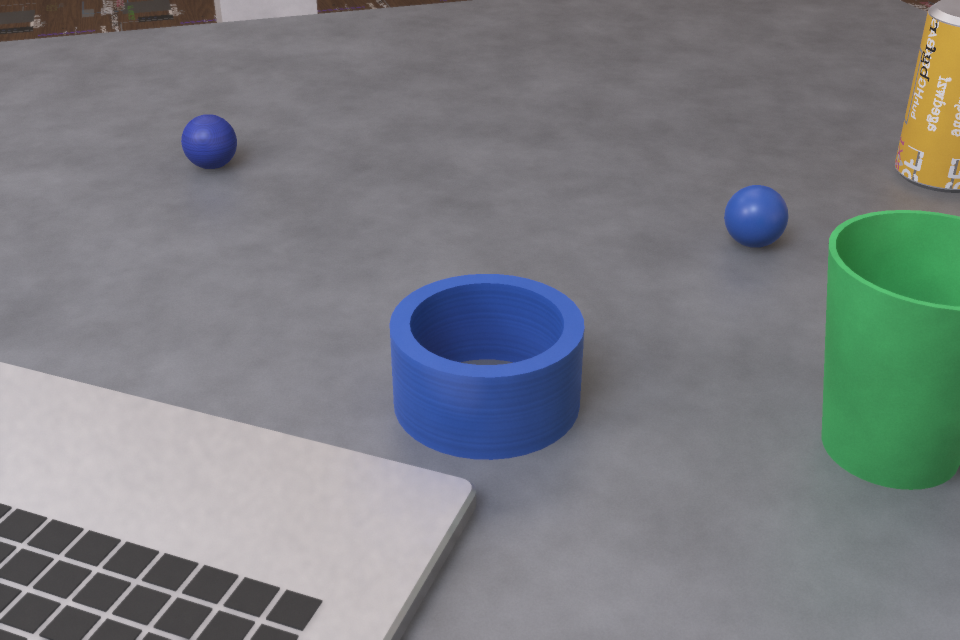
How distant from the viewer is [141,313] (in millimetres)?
635

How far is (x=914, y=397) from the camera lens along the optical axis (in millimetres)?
469

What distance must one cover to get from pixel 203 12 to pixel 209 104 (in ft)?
8.201

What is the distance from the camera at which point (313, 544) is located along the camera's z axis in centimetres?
45.6

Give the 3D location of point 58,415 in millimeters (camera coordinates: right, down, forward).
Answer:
(-205, 47, 532)

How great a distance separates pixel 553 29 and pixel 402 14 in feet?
0.537

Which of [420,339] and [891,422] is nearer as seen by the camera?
[891,422]

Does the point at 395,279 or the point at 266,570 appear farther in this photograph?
the point at 395,279

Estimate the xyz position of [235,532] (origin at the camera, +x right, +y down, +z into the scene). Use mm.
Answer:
(-104, 90, 462)

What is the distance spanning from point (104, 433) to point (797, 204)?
484 mm

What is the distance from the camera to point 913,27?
110.3 cm

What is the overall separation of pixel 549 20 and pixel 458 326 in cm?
63.3

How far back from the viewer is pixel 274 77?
0.978 metres

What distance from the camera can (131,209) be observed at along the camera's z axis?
0.751 meters

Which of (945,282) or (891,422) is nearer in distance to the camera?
(891,422)

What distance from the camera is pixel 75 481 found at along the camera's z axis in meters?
0.490

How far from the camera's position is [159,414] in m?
0.532
